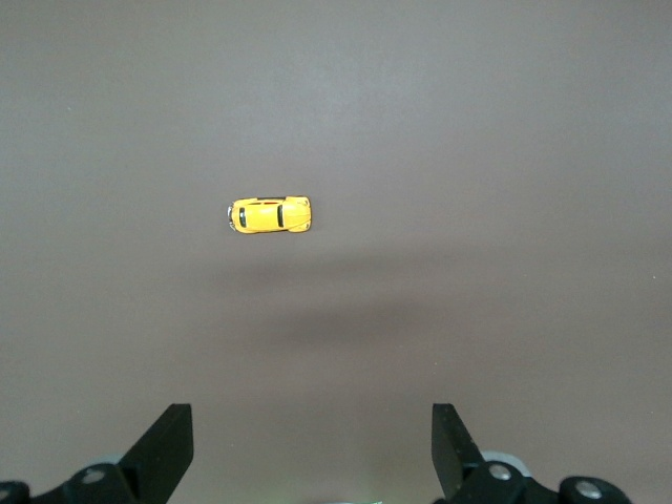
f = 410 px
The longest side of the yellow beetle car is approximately eleven centimetres.
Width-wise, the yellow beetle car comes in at four centimetres.
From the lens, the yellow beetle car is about fifty-two centimetres away.
